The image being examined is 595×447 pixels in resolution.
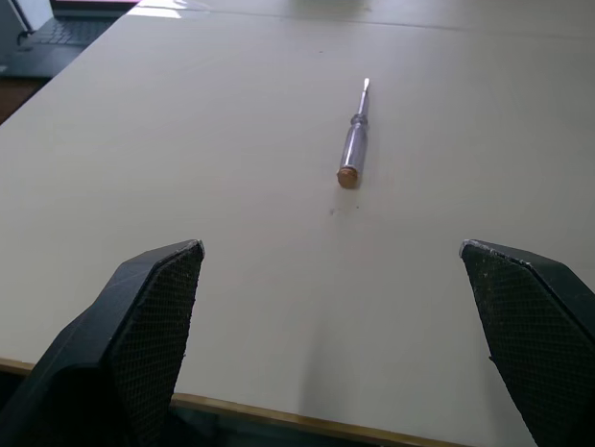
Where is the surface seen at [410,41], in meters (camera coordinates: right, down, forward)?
(0.109, -0.175, 0.358)

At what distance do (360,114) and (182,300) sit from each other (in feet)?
0.708

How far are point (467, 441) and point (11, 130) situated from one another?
0.345 metres

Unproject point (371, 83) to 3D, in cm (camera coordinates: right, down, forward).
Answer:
(6.2, -11.6, 30.8)

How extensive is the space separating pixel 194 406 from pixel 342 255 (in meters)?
0.099

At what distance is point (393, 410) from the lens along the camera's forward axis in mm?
150

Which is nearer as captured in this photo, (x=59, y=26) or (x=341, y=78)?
(x=341, y=78)

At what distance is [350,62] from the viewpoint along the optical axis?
33.1 centimetres

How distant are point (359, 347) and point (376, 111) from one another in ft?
0.596

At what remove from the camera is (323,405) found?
154 mm

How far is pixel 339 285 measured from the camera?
187 mm

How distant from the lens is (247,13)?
0.406 meters

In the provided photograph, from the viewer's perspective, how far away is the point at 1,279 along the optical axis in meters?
0.193

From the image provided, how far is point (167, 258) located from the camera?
81 millimetres

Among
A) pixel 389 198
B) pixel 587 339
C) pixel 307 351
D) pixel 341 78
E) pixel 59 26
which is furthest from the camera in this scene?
pixel 59 26

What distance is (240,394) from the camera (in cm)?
15.7

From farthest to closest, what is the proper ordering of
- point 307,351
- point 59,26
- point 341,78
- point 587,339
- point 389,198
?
point 59,26 → point 341,78 → point 389,198 → point 307,351 → point 587,339

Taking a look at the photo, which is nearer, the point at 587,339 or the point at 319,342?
the point at 587,339

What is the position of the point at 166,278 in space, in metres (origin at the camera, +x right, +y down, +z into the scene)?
(-0.027, 0.011, 0.077)

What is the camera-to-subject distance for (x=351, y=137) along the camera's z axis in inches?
9.84

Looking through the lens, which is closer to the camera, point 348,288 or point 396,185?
point 348,288

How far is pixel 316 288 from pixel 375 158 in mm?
107

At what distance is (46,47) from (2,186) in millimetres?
751
